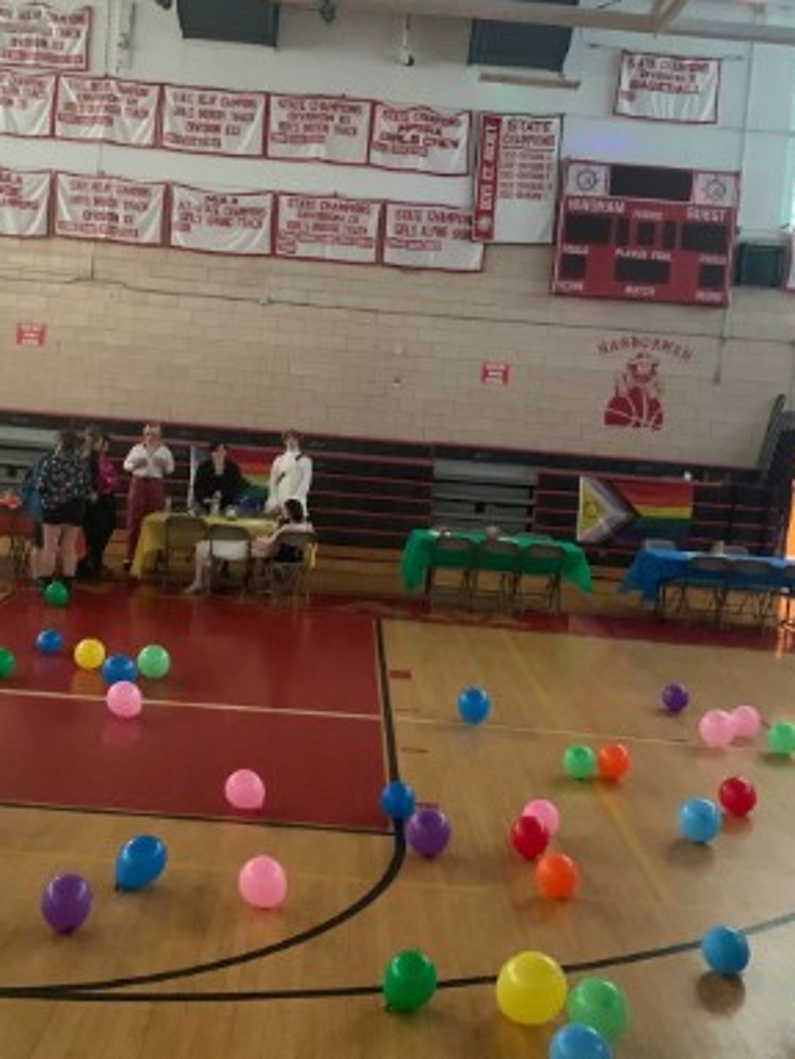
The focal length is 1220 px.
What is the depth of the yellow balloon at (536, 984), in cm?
389.5
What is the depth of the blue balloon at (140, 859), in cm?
476.2
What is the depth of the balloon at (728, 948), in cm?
444.1
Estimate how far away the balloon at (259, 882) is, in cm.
468.9
